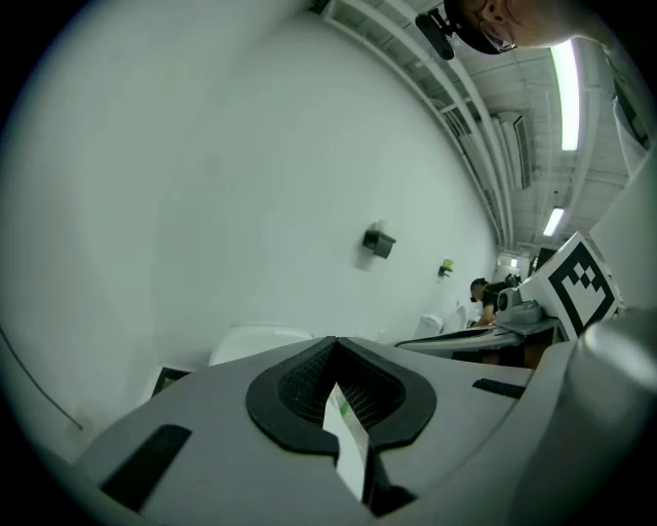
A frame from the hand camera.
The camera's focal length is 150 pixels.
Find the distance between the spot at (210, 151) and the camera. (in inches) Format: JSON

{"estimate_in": 18.4}

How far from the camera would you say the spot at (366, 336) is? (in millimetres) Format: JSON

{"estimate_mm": 1133}

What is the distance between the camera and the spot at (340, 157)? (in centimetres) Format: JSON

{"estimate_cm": 74.7}

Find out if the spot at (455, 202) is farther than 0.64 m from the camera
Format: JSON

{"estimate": true}

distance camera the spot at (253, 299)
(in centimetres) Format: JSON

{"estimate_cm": 69.3}

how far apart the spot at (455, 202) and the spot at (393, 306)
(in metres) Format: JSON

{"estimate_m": 1.412}

